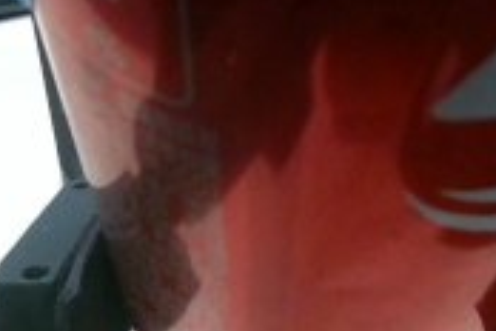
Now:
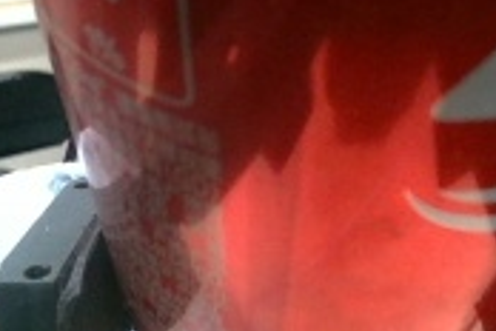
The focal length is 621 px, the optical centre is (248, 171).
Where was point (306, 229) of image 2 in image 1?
moved
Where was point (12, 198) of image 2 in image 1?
out of view
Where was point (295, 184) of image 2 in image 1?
moved
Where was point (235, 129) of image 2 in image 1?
on the gripper
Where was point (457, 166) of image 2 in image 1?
on the gripper
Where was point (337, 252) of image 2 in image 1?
moved
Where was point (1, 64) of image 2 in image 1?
out of view
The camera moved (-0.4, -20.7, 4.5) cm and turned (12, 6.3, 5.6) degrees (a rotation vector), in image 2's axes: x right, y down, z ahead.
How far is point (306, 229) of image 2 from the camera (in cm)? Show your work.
Same point in image 1: it moved, so can't triangulate
Estimated depth ≈ 5.2 cm
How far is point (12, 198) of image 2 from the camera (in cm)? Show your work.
Same point in image 1: out of view, so can't triangulate
Estimated depth ≈ 28.6 cm
